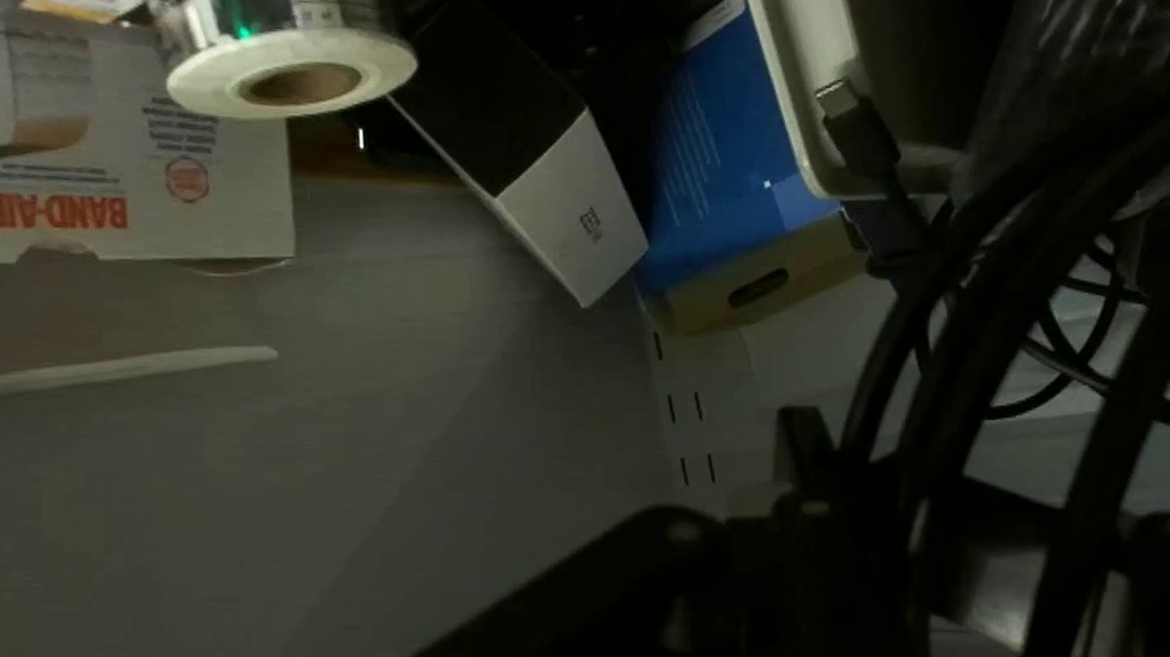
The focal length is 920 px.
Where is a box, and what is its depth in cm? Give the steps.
Position in the image: (489, 104)
Edge pixels: (477, 194), (579, 98)
Apparent size = sqrt((579 - 477)**2 + (194 - 98)**2) = 140 px
Physical size ~ 4.7 cm
Distance = focal length * physical size / apparent size = 920 * 4.7 / 140 = 30.9 cm
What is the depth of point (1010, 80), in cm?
20.9
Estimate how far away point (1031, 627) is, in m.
0.091
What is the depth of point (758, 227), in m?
0.400
